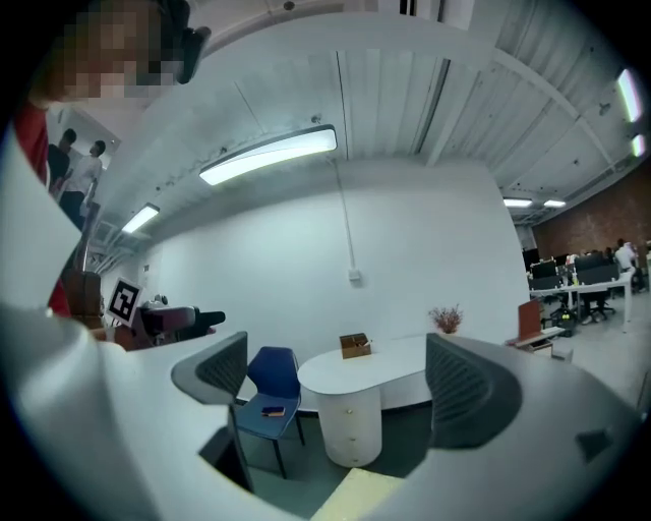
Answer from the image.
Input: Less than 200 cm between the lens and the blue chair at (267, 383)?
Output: Yes.
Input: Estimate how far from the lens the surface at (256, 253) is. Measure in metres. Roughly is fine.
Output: 1.45 m.
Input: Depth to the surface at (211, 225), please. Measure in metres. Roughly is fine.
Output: 1.63 m.
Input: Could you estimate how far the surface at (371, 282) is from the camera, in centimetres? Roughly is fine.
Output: 126 cm.
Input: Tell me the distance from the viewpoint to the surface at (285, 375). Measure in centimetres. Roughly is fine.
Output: 91 cm.
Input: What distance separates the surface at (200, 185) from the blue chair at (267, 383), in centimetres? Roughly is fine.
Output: 229 cm.
